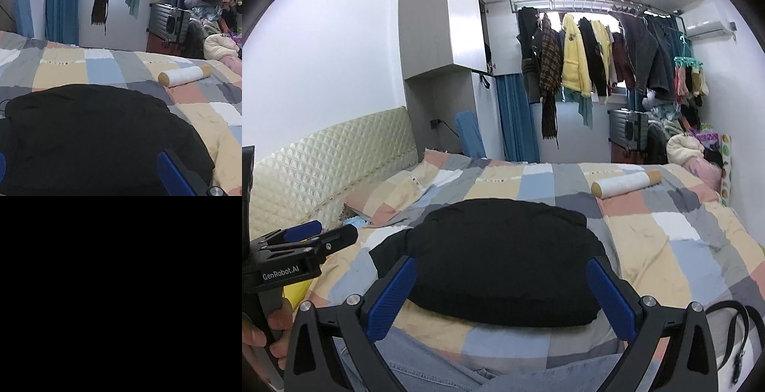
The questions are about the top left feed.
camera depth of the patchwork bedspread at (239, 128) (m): 0.734
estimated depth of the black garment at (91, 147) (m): 0.355
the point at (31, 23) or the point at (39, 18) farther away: point at (39, 18)
